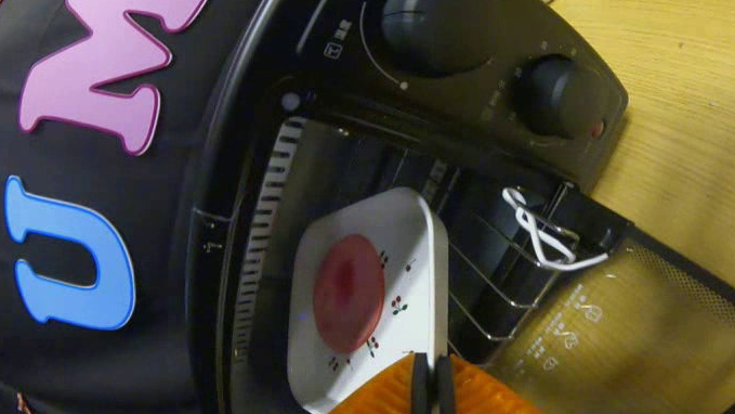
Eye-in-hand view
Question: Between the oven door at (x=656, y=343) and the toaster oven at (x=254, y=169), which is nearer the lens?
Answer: That's the toaster oven.

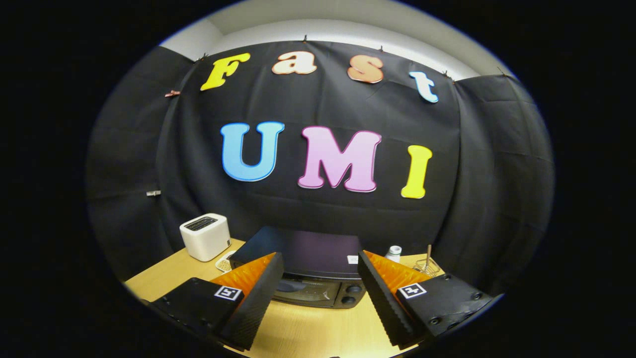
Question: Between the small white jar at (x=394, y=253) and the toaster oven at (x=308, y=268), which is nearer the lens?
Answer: That's the toaster oven.

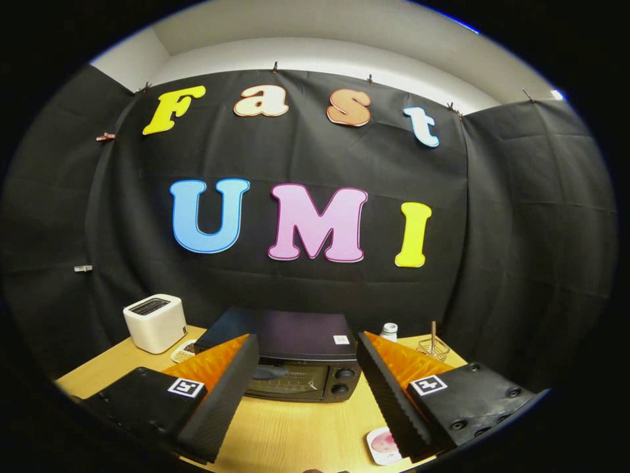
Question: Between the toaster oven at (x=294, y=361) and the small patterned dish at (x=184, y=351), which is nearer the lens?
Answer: That's the toaster oven.

